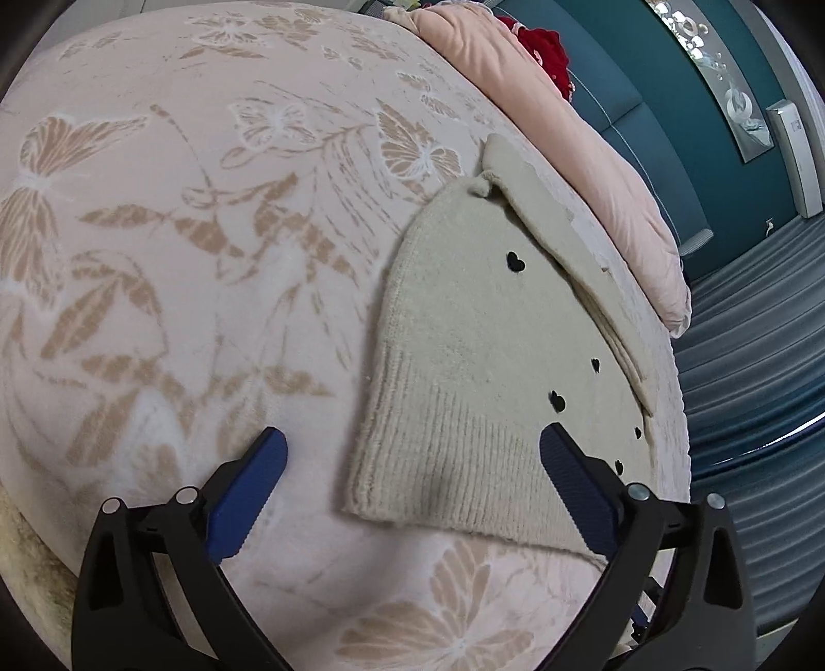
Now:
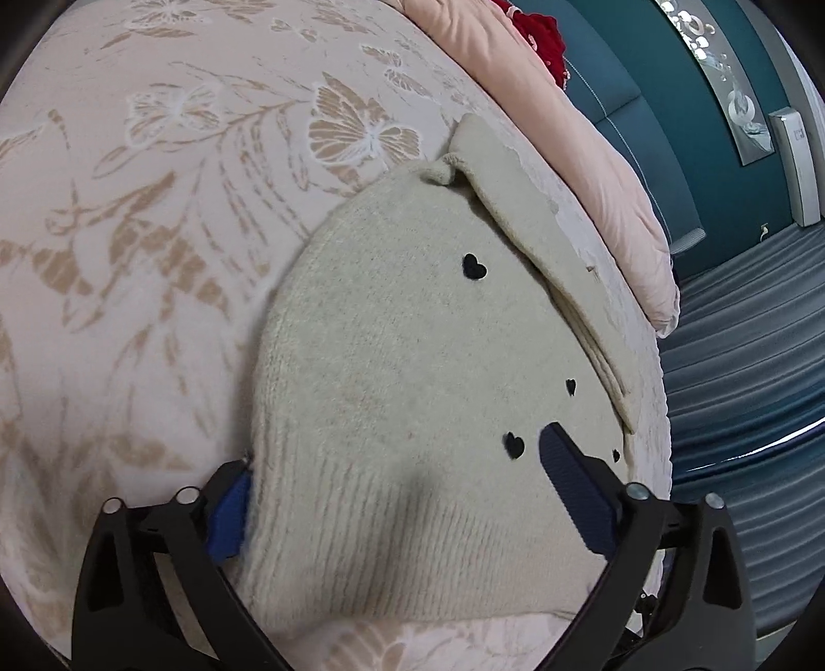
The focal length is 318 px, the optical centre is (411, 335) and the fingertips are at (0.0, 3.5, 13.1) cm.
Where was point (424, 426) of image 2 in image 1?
[495, 375]
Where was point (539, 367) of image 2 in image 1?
[569, 346]
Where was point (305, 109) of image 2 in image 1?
[374, 131]
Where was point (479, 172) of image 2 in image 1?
[511, 186]
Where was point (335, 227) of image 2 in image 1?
[422, 226]
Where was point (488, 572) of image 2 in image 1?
[549, 502]
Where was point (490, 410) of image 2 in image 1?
[538, 373]
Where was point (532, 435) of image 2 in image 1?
[570, 397]
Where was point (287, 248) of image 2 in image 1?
[388, 239]
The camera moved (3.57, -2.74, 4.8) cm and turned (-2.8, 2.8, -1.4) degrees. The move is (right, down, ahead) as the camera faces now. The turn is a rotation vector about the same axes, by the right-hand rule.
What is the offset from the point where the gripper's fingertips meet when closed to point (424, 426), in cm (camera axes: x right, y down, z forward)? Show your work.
Match in image 1: (495, 375)
Lens distortion: small
With the camera's turn undone = (495, 375) rotated by (2.8, -2.8, 1.4) degrees = (477, 361)
Parallax in y = 361 - 426 = -65 px
Pixels from centre = 361 - 335 = 26 px
Depth = (focal length · move down - pixels from centre · move ahead) / parallax = (318 · (-2.74) - 26 · 4.8) / (-65) = (-871.32 - 124.8) / (-65) = -996.12 / (-65) = 15.3 cm
Right of the camera = (x - centre x) · depth / focal length = (424 - 411) · 15.3 / 318 = 0.6 cm
Down from the camera = (y - centre y) · depth / focal length = (426 - 335) · 15.3 / 318 = 4.4 cm
Offset = (right, down, depth) - fingertips = (0.6, 4.4, 15.3) - (0.0, 3.5, 13.1) = (0.6, 0.9, 2.2) cm
Between the fingers? no
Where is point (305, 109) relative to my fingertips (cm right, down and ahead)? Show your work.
Match in image 1: (374, 131)
Lens distortion: too large to triangulate
Depth by eye ≈ 17.3 cm
Right of the camera ≈ -7.5 cm
Down from the camera ≈ -15.9 cm
Offset = (right, down, depth) - fingertips = (-7.5, -15.9, 17.3) - (0.0, 3.5, 13.1) = (-7.5, -19.4, 4.2) cm
Between the fingers? no
